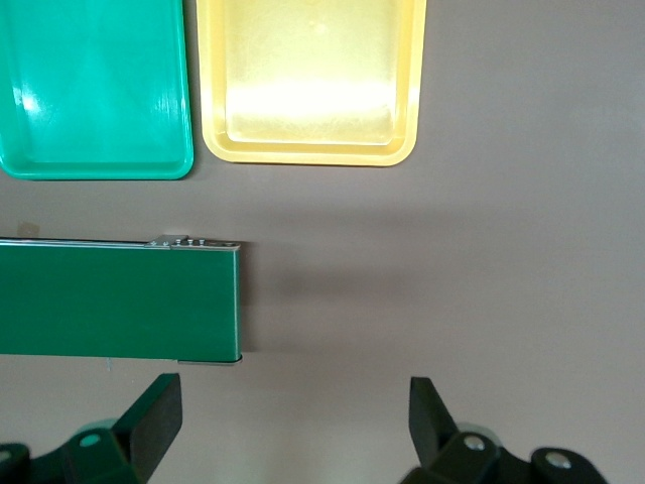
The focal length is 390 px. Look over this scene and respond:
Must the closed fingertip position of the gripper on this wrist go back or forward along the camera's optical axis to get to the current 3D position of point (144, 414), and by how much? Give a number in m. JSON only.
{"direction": "back", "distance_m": 0.045}

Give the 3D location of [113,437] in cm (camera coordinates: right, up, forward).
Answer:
(-6.1, -5.6, 11.1)

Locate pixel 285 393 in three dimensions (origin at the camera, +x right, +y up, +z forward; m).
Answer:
(-0.060, -0.229, 0.594)

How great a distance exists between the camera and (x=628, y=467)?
0.617m

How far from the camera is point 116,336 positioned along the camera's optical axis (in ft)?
1.633

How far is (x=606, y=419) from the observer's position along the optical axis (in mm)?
598

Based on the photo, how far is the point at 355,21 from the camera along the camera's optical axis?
47.3 centimetres

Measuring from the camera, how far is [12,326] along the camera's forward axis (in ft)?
1.626

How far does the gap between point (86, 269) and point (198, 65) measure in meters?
0.289

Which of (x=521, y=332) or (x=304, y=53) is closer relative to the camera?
(x=304, y=53)

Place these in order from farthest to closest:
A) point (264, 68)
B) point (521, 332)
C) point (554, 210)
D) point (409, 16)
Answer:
point (521, 332) → point (554, 210) → point (264, 68) → point (409, 16)

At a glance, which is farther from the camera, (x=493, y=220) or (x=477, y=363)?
(x=477, y=363)

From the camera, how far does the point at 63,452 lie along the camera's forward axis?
0.101m

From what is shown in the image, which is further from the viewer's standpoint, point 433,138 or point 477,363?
point 477,363

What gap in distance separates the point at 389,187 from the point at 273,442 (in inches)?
17.14

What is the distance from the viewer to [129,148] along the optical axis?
1.673 feet

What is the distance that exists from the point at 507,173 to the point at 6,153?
2.137ft

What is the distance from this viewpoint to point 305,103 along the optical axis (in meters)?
0.496

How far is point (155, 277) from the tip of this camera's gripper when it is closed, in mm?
374

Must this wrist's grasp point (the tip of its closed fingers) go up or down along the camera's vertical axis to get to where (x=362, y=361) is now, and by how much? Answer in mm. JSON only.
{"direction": "down", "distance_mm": 115}

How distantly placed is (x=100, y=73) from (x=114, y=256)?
0.234 metres

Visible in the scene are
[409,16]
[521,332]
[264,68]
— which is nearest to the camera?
[409,16]

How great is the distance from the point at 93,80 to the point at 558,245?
65.5cm

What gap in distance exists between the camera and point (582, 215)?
526 mm

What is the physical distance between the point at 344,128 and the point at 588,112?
0.314 meters

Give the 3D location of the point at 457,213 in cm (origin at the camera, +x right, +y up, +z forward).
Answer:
(17.9, 4.1, 52.8)

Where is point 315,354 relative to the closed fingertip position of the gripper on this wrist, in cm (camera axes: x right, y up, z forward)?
(-0.3, -10.4, 41.4)
